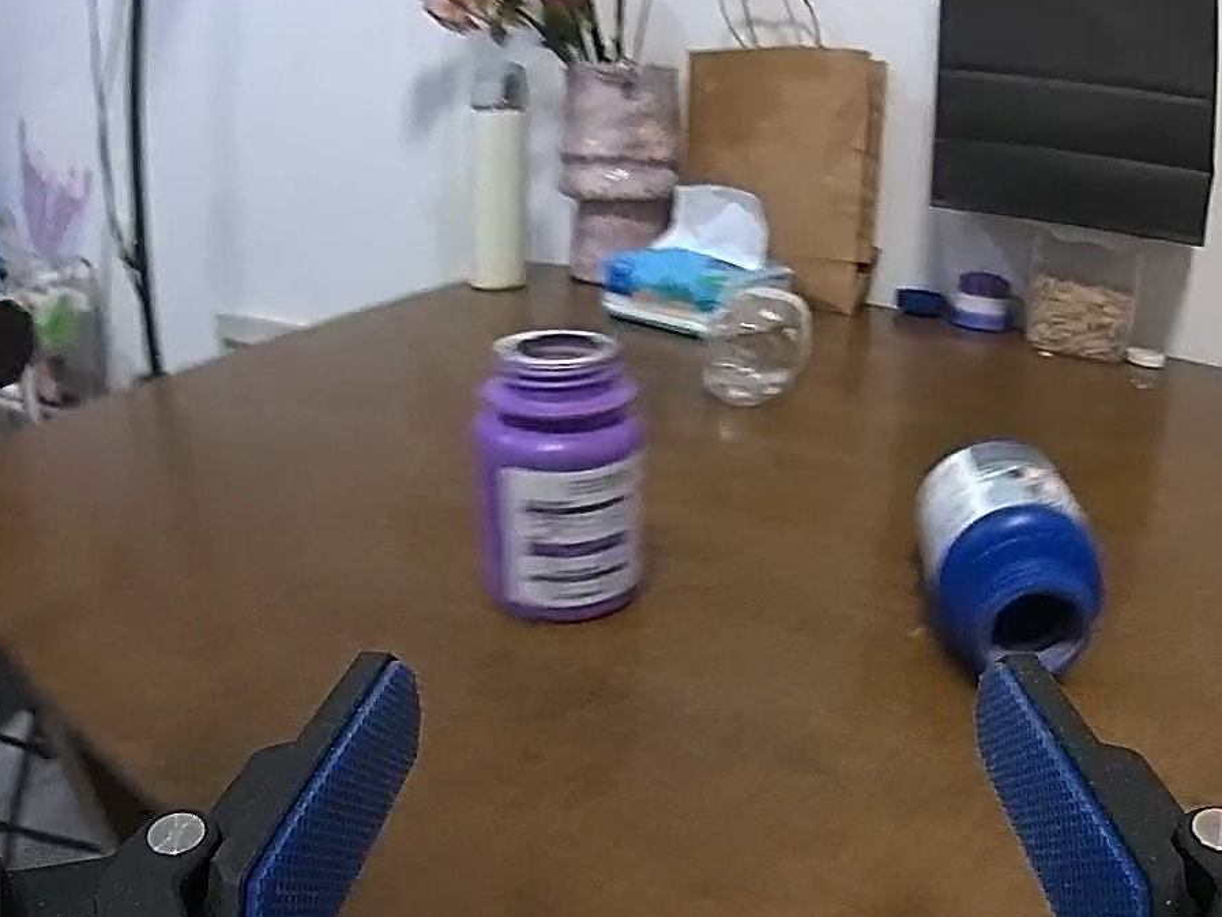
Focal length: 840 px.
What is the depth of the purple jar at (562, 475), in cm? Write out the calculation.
Real size ≈ 5.7 cm
Opposite edges: (480, 475), (640, 475)
Size in pixels = 640 − 480 = 160 px
Depth = focal length × real size / size in pixels = 840 × 5.7 / 160 = 29.9 cm
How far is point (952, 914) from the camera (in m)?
0.184
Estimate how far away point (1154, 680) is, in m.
0.275
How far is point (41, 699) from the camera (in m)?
0.233
